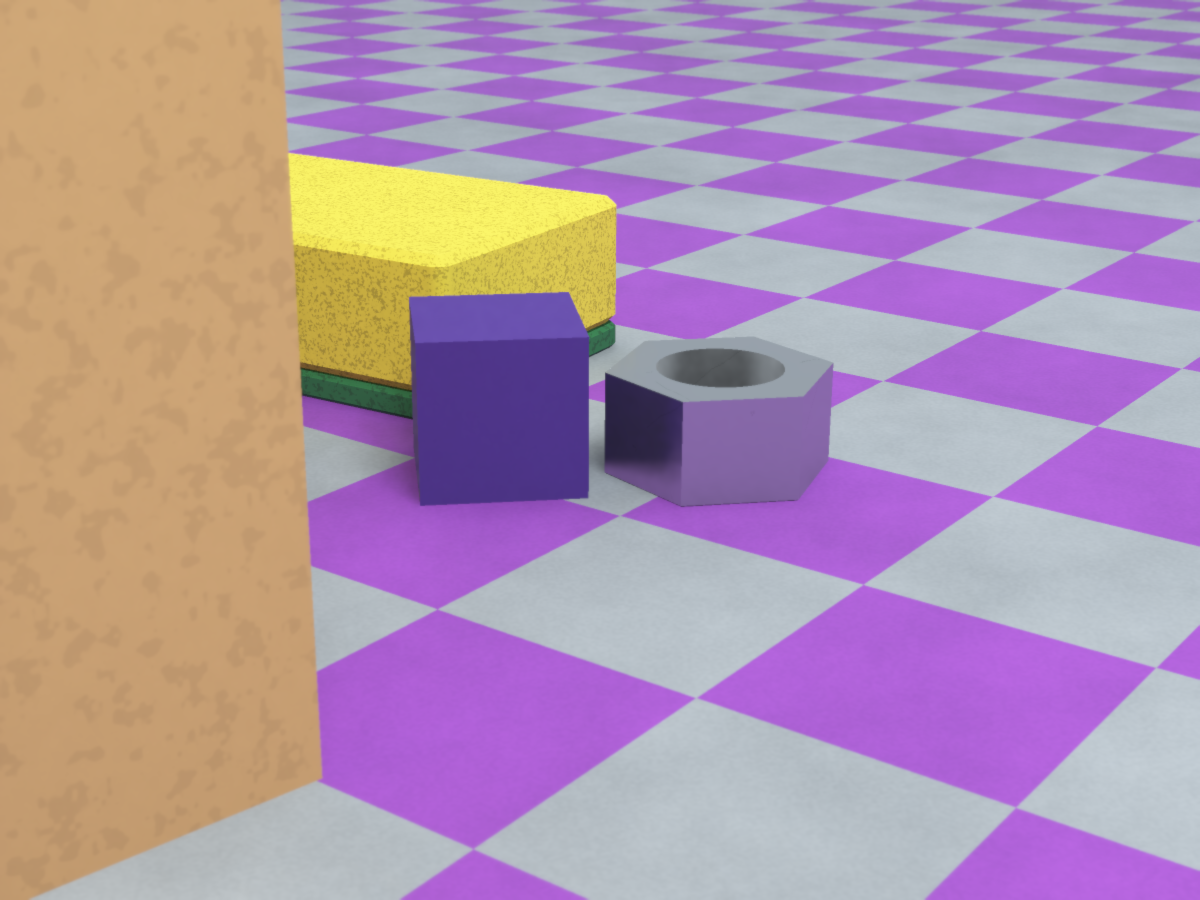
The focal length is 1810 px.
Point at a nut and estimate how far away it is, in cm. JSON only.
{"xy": [718, 424], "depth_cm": 32.8}
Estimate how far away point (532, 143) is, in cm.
66.9
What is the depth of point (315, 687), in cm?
23.6
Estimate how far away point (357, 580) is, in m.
0.301
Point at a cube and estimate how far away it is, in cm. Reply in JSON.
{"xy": [499, 398], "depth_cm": 32.7}
